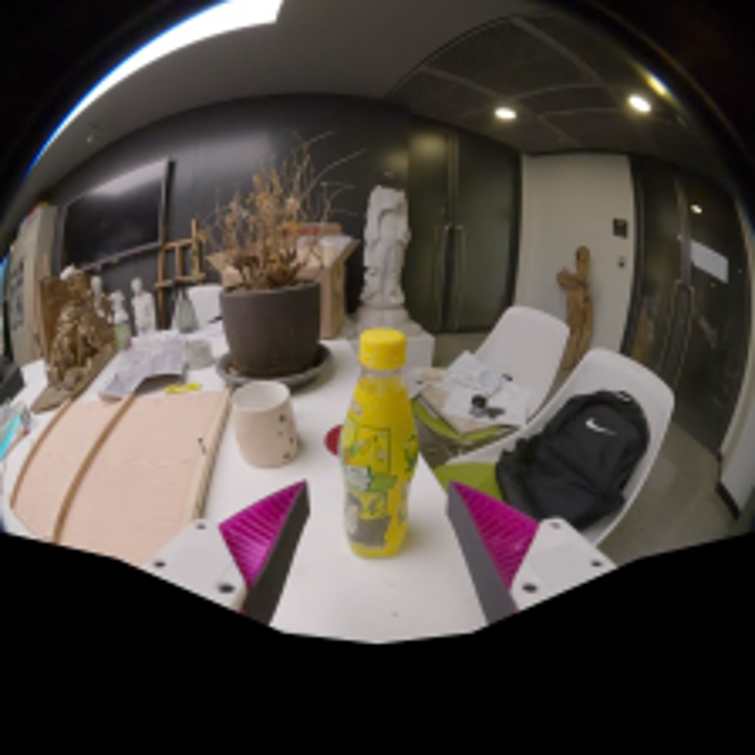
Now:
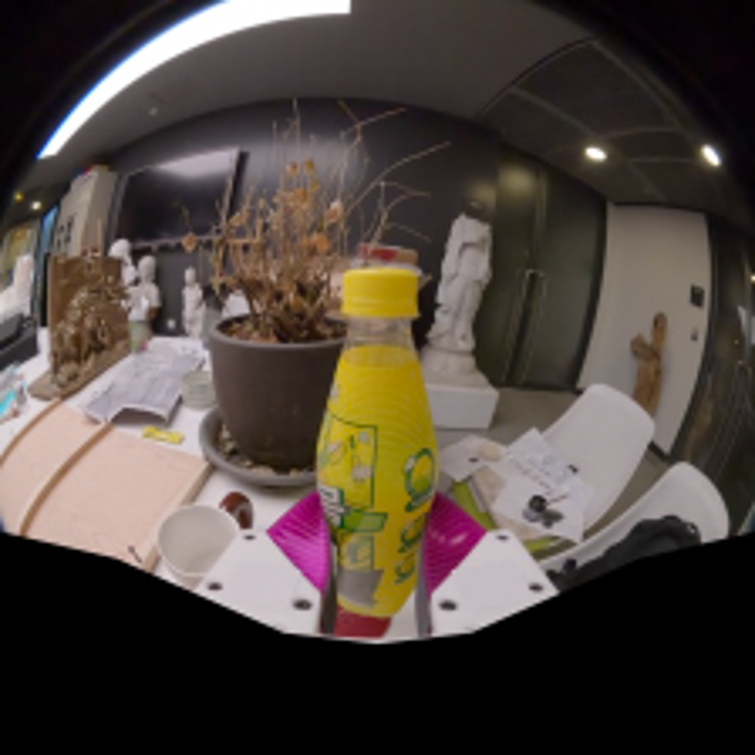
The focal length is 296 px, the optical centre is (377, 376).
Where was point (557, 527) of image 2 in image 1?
[502, 418]
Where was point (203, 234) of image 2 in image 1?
[143, 244]
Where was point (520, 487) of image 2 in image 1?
[463, 394]
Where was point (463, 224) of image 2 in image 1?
[380, 194]
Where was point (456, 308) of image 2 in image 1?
[383, 269]
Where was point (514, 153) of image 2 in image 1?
[424, 122]
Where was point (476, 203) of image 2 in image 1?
[390, 173]
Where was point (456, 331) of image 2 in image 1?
[386, 289]
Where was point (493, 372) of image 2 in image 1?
[426, 320]
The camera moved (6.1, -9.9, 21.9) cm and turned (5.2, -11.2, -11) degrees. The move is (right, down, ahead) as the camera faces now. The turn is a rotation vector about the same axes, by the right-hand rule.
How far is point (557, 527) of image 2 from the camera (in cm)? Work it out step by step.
Same point in image 1: (502, 418)
Lens distortion: too large to triangulate
Estimated depth ≈ 63.4 cm
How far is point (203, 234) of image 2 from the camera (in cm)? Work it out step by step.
Same point in image 1: (143, 244)
Lens distortion: too large to triangulate
Estimated depth ≈ 202.7 cm
